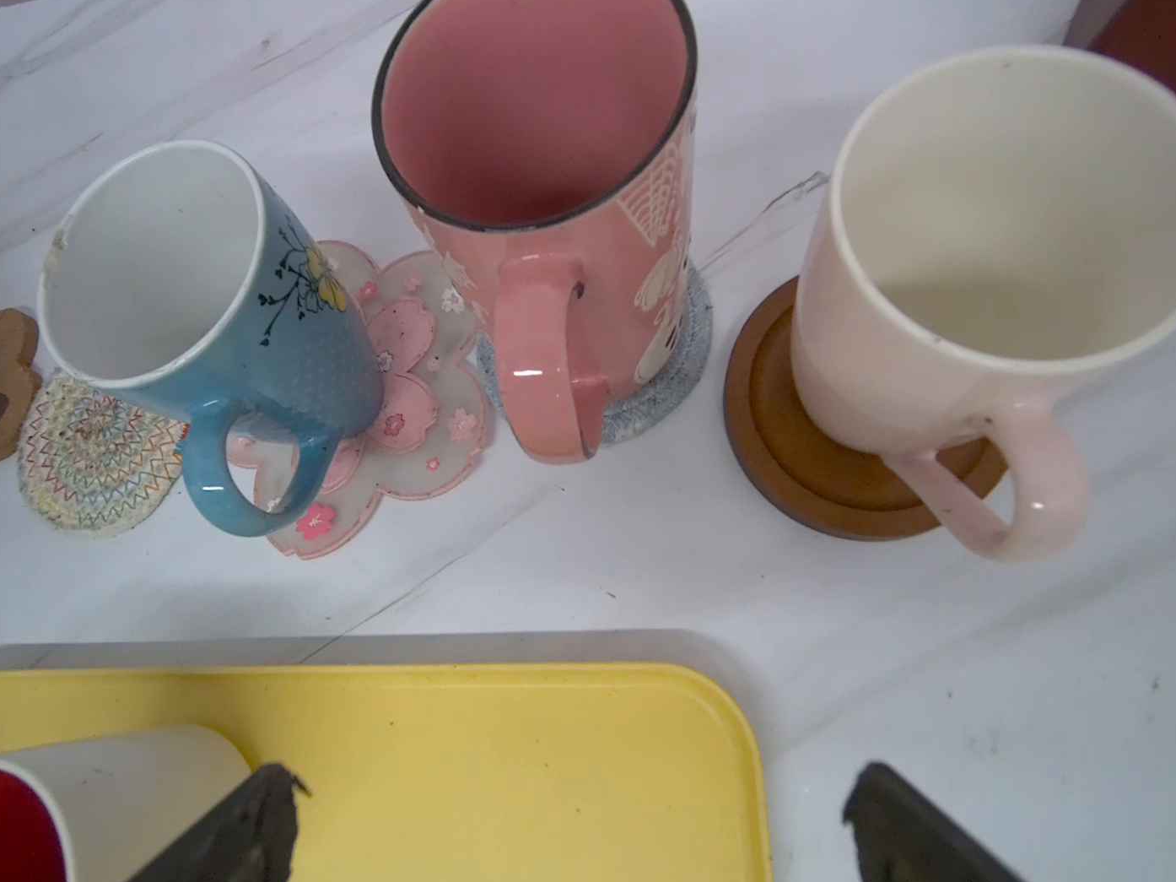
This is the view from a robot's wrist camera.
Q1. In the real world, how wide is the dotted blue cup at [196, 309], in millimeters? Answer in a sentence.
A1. From the image, the width of the dotted blue cup at [196, 309] is estimated at 73 mm.

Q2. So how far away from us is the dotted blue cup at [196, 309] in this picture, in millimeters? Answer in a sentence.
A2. The dotted blue cup at [196, 309] lies at roughly 231 mm from the camera.

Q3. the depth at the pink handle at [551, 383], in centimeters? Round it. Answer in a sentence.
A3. The distance from the camera to the pink handle at [551, 383] is 14 cm.

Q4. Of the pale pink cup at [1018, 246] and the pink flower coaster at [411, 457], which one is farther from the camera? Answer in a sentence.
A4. Between the pink flower coaster at [411, 457] and the pale pink cup at [1018, 246], the object deeper in the scene is the pink flower coaster.

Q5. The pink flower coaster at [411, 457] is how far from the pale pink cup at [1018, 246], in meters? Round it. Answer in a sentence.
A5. Taking depth into account, the pale pink cup at [1018, 246] and the pink flower coaster at [411, 457] are 0.23 m apart.

